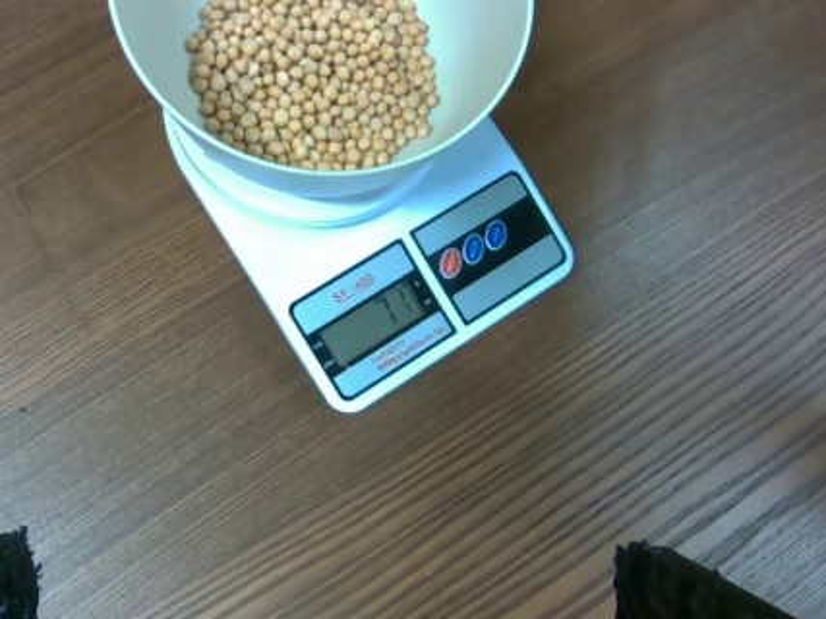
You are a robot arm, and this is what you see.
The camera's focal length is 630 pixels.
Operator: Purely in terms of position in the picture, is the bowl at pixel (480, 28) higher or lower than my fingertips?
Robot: higher
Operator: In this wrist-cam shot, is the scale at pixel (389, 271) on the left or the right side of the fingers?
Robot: right
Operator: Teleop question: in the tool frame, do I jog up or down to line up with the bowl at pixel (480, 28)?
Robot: up
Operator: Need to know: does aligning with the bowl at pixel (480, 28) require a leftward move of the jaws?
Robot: no
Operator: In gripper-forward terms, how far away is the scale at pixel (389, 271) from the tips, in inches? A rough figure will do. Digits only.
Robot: 9
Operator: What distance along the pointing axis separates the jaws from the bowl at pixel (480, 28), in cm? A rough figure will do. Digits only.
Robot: 24
